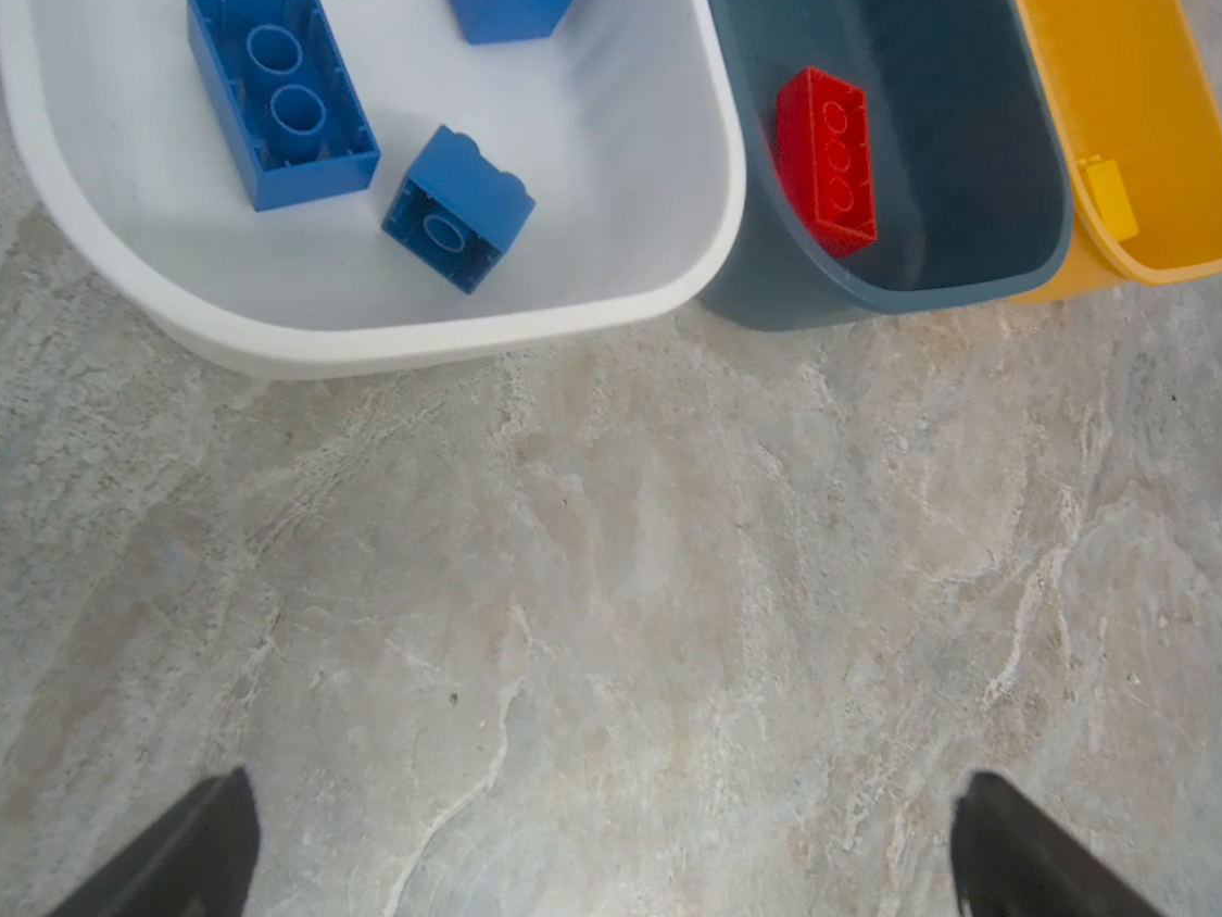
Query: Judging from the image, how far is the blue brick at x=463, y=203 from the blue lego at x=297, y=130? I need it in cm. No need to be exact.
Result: 4 centimeters
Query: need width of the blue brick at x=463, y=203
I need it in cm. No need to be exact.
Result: 3 centimeters
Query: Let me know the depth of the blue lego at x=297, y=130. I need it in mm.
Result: 187 millimeters
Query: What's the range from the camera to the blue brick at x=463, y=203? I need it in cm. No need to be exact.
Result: 19 centimeters
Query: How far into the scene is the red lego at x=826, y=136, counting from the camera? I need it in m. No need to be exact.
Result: 0.29 meters
